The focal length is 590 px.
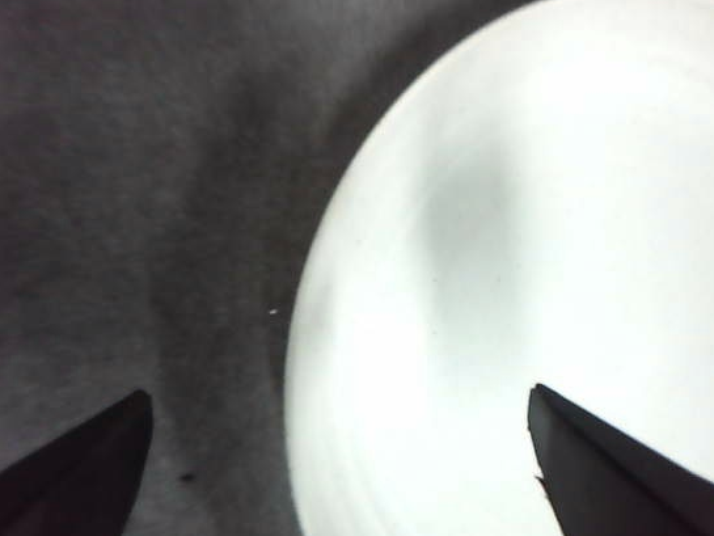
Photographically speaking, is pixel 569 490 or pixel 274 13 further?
pixel 274 13

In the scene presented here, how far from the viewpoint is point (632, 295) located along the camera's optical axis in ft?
0.599

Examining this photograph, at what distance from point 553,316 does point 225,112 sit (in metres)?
0.109

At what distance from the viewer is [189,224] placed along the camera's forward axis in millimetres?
152

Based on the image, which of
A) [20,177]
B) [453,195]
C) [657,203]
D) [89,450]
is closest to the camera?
[89,450]

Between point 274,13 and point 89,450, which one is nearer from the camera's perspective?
point 89,450

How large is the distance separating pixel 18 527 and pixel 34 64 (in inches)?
4.31

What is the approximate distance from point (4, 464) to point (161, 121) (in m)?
0.092

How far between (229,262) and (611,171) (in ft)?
0.377

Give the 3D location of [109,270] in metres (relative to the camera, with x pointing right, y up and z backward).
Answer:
(-0.062, -0.001, -0.147)

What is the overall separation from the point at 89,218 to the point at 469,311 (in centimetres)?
10.4

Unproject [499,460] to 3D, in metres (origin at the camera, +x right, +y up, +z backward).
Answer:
(0.041, -0.055, -0.173)

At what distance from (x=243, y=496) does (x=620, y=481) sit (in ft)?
0.333

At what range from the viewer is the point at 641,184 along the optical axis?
0.599ft

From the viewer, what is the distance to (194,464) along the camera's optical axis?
6.06 inches

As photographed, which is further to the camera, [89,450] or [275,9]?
[275,9]

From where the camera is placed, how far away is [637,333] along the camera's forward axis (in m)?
0.183

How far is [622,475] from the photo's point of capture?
0.088 metres

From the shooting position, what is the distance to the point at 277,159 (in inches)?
6.19

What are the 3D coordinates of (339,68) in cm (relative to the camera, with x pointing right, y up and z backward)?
(-0.5, 5.4, -16.1)

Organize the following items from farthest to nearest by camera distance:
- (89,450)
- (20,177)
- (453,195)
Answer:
(453,195)
(20,177)
(89,450)

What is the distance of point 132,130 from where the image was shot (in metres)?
0.148

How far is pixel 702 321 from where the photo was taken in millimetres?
188
